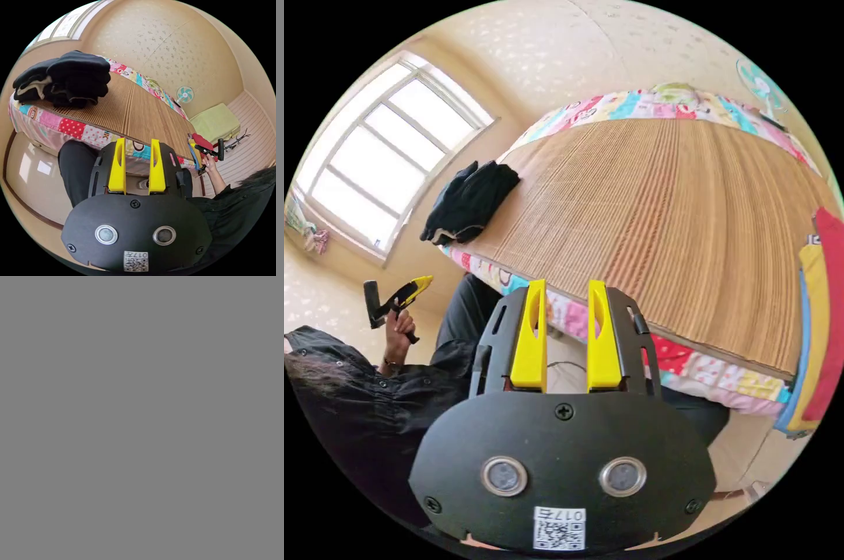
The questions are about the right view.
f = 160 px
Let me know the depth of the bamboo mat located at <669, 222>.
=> In camera coordinates, the bamboo mat located at <669, 222> has a depth of 25.1 cm.
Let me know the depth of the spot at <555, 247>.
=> In camera coordinates, the spot at <555, 247> has a depth of 35.6 cm.
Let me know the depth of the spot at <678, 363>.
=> In camera coordinates, the spot at <678, 363> has a depth of 18.2 cm.
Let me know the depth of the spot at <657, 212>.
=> In camera coordinates, the spot at <657, 212> has a depth of 27.0 cm.
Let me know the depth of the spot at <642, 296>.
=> In camera coordinates, the spot at <642, 296> has a depth of 23.6 cm.
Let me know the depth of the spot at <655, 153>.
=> In camera coordinates, the spot at <655, 153> has a depth of 32.2 cm.
